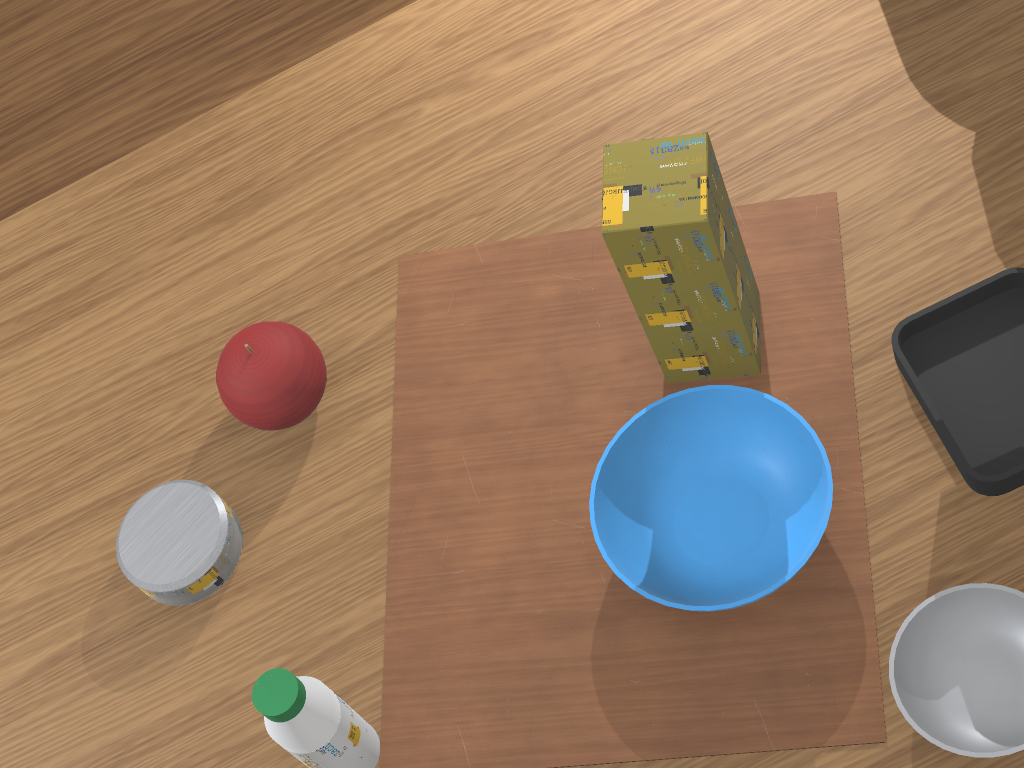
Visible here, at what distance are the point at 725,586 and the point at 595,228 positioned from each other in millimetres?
304

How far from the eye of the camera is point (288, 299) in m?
1.420

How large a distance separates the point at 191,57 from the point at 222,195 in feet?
3.805

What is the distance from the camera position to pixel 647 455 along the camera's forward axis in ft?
4.098

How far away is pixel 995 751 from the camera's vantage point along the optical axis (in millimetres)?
1100

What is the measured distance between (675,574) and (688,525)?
0.121 feet

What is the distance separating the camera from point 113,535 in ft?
4.479

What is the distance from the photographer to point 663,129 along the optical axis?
139.7 centimetres

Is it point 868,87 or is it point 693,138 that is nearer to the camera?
point 693,138

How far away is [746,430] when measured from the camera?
4.071 feet

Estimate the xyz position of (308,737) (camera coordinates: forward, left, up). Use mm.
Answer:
(1147, 124, -216)

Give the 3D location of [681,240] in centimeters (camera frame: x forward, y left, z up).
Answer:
(113.0, -10.2, 8.6)

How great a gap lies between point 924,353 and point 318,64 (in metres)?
0.562

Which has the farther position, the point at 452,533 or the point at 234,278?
the point at 234,278

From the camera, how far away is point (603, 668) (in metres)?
1.212

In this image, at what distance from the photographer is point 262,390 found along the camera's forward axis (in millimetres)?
1310

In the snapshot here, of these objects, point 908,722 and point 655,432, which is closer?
point 908,722
